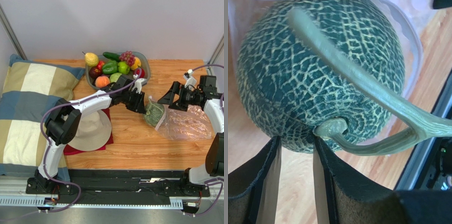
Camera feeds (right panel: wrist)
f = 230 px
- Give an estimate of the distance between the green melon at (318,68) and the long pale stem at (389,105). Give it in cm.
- 4.5 cm
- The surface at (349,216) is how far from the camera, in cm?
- 4.9 cm
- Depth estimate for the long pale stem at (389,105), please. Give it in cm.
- 10.1 cm
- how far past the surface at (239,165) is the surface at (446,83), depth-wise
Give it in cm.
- 28.1 cm
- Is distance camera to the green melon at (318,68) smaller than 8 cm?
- No
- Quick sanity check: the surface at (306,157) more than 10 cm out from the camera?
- Yes
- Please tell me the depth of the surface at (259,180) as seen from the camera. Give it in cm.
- 7.4 cm
